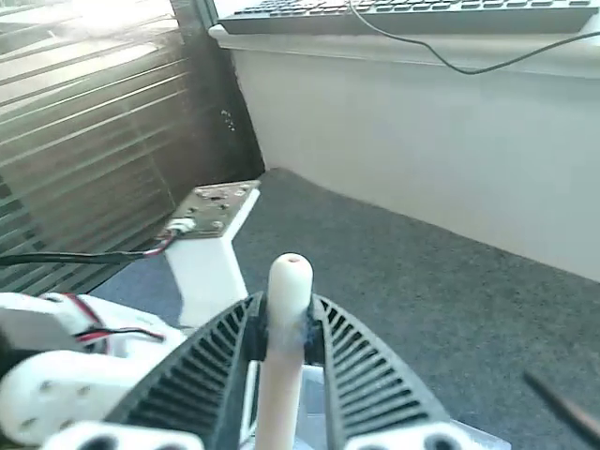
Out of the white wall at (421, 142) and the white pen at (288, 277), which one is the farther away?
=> white wall
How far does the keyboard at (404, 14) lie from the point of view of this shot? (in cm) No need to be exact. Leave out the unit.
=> 43
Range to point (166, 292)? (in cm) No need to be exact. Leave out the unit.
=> 62
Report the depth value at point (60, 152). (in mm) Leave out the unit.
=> 628
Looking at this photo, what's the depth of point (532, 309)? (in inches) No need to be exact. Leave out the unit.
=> 19
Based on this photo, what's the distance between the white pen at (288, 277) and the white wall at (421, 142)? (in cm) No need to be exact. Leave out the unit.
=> 48
